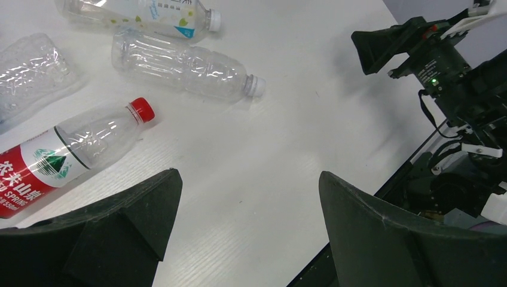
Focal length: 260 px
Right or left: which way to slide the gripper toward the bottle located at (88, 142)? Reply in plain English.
The bottle located at (88, 142) is positioned to the gripper's left.
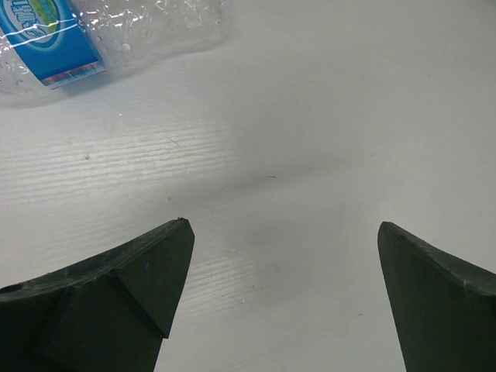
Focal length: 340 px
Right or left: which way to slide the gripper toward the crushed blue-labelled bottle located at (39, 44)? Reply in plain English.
The crushed blue-labelled bottle located at (39, 44) is positioned to the gripper's left.
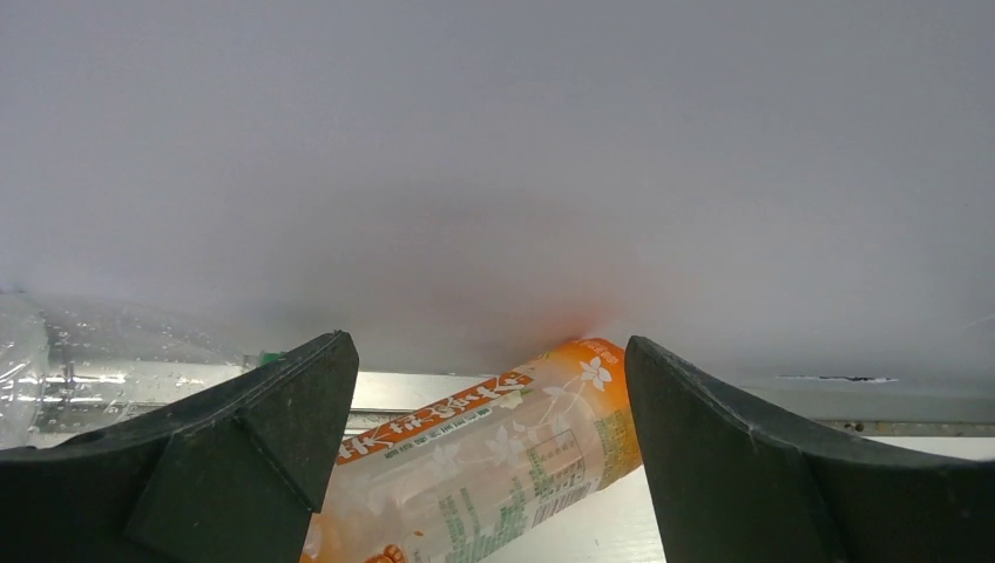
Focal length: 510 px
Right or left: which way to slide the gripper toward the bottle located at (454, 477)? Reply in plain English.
The bottle located at (454, 477) is positioned to the gripper's left.
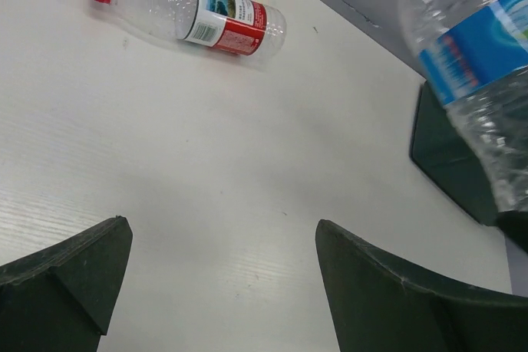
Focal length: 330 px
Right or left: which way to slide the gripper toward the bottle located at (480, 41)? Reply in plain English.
The bottle located at (480, 41) is positioned to the gripper's right.
